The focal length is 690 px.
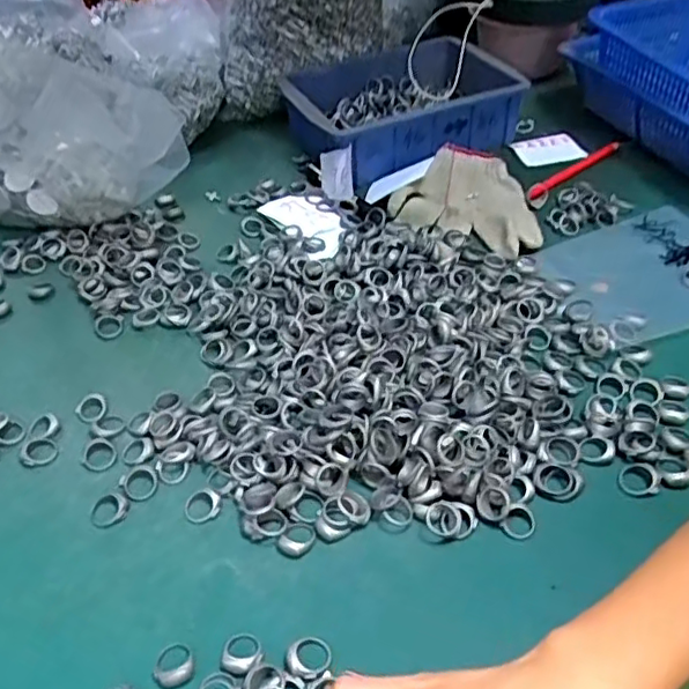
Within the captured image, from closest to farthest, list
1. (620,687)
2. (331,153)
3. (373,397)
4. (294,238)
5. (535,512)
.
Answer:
(620,687)
(535,512)
(373,397)
(294,238)
(331,153)

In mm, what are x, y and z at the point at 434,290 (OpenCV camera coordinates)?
(77, -46, 595)

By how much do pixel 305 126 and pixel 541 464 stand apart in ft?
1.63

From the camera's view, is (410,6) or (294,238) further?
(410,6)

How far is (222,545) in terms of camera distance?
436 mm

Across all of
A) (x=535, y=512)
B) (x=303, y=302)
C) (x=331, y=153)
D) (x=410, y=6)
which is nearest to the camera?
(x=535, y=512)

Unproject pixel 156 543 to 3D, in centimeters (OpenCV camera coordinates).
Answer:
(-12.0, 12.8, 44.2)

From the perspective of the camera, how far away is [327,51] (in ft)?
2.89

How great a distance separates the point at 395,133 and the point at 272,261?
0.21 m

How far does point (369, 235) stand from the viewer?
0.67 metres

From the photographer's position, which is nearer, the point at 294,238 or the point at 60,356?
the point at 60,356

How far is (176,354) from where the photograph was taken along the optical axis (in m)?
0.57

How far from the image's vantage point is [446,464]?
0.44 m

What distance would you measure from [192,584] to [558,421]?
0.877ft

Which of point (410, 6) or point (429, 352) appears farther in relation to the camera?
point (410, 6)

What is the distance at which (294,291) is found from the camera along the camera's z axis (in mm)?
607

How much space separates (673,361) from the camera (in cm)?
52.6

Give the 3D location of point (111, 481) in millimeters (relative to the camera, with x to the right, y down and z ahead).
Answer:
(-160, 94, 473)

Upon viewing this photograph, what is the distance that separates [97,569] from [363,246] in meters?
0.36

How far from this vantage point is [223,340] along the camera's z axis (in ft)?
1.87

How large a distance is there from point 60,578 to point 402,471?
0.22m

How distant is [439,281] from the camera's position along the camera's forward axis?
1.973 ft

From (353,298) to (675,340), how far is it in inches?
10.29
